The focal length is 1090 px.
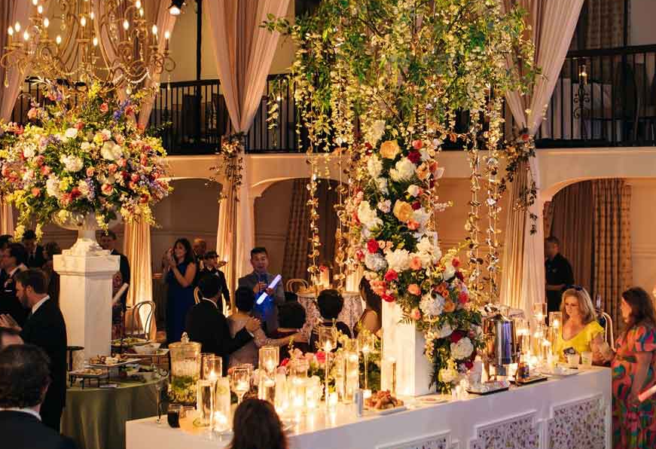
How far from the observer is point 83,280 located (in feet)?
24.3

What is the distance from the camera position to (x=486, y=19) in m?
5.84

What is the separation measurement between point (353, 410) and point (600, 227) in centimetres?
843

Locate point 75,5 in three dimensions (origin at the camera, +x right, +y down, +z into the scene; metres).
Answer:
(-1.77, -1.54, 7.64)

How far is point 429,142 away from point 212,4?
7.64 m

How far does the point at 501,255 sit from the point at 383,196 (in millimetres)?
8442

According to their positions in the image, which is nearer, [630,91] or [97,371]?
[97,371]

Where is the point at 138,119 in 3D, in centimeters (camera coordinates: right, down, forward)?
(-238, -132, 1365)

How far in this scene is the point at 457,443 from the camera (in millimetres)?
5771

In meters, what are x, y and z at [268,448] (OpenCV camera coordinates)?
(-0.21, 0.77, 3.77)

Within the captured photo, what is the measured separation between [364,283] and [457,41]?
258 centimetres

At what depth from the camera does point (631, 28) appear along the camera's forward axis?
13.5m

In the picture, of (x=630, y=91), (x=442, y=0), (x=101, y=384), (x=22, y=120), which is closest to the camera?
(x=442, y=0)

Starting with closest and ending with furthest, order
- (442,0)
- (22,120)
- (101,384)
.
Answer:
1. (442,0)
2. (101,384)
3. (22,120)

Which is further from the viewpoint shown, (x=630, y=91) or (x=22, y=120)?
(x=22, y=120)

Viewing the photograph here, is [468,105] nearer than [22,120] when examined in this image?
Yes

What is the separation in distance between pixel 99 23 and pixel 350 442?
378cm

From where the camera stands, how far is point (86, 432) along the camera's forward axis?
6.85 metres

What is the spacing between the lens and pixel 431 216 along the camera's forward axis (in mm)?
5877

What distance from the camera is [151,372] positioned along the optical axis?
741cm

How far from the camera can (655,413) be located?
702cm

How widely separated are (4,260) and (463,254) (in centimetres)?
704

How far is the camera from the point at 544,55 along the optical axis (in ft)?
34.2
